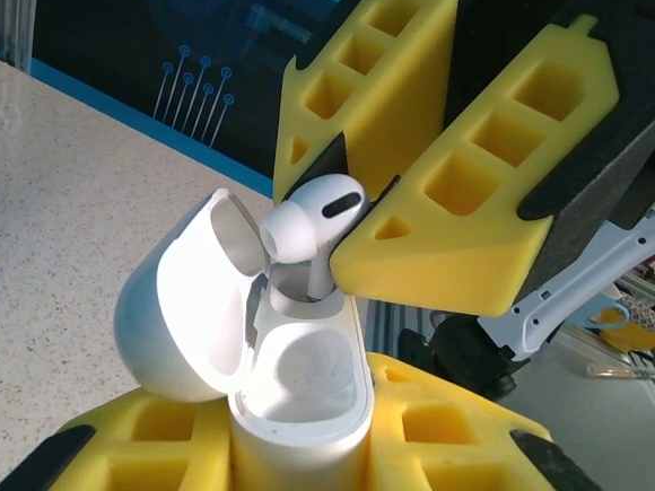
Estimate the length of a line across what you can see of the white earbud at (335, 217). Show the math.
True span: about 2.1 cm
Edges: (288, 263), (364, 191)
Span in pixels = sqrt((364 - 288)^2 + (263 - 191)^2) = 105 px
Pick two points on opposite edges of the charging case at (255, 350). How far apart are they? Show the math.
True span: about 4.4 cm
Edges: (157, 245), (362, 465)
Span in pixels = sqrt((362 - 157)^2 + (465 - 245)^2) = 301 px
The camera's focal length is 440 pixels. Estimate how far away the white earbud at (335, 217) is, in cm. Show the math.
Distance = focal length * true span / span in pixels = 440 * 2.1 / 105 = 8.8 cm
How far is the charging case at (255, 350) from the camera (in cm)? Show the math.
Distance = focal length * true span / span in pixels = 440 * 4.4 / 301 = 6.4 cm
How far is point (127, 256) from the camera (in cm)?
50.8
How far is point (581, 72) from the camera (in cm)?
7.5
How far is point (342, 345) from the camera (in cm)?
7.5
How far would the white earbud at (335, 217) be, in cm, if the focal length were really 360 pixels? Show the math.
Distance = focal length * true span / span in pixels = 360 * 2.1 / 105 = 7.2 cm
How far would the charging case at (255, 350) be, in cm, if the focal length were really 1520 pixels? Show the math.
Distance = focal length * true span / span in pixels = 1520 * 4.4 / 301 = 22.2 cm
